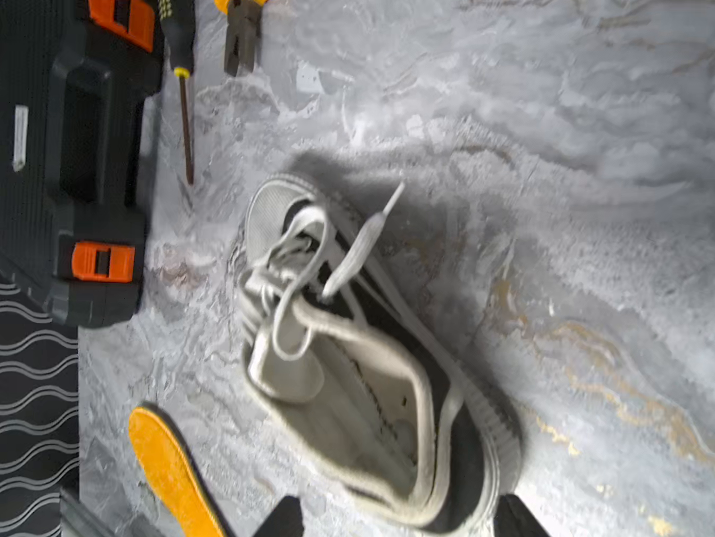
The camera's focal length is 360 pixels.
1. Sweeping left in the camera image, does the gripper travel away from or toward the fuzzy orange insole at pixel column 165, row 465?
toward
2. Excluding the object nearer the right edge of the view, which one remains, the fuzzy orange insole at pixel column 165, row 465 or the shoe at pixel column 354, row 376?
the fuzzy orange insole
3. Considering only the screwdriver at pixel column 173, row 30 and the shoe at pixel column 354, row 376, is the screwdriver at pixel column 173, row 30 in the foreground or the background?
the background
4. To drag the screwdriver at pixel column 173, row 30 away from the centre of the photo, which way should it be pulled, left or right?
left
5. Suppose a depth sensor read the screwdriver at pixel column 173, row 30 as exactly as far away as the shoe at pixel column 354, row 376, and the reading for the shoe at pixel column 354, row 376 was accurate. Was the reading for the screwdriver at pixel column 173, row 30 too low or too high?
too low
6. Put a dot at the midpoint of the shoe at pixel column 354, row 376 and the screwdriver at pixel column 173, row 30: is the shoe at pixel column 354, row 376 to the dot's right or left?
right
